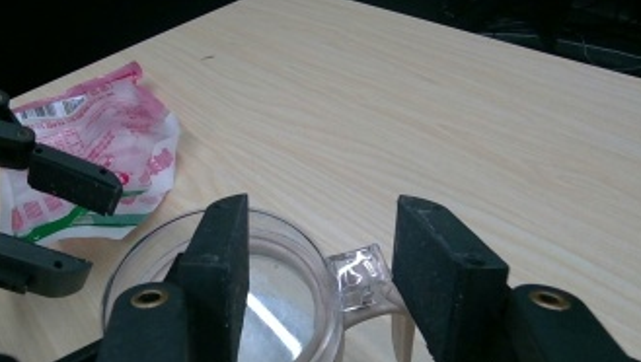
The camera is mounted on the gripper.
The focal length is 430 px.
the point at (x=98, y=304) depth from viewpoint (cm) = 25.2
the point at (x=36, y=150) depth from viewpoint (cm) = 17.6
measured depth of the point at (x=310, y=144) (cm) = 35.9
the point at (x=242, y=205) camera depth (cm) = 9.8
